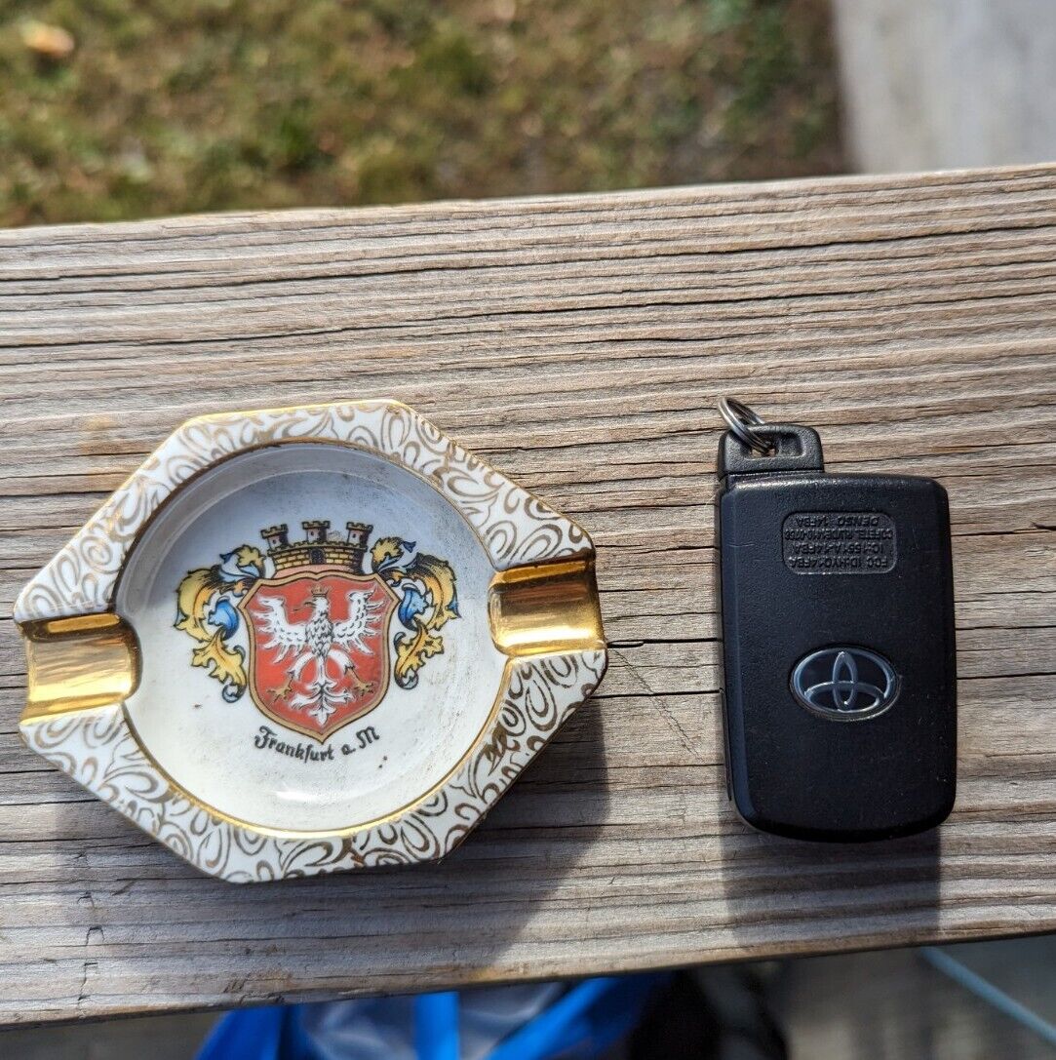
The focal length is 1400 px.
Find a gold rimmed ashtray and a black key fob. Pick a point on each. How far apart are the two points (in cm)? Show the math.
Gold rimmed ashtray: pixel (312, 643), depth ≈ 25.4 cm
Black key fob: pixel (834, 641), depth ≈ 24.8 cm
Offset across the image ≈ 9.3 cm
Depth offset = 25.4 - 24.8 = 0.6 cm
Straight-line distance = sqrt(offset across the image^2 + depth offset^2) = sqrt(9.3^2 + 0.6^2) = 9.3 cm
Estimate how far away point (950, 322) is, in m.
0.276
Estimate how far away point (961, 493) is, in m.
0.270
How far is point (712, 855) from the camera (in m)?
0.260
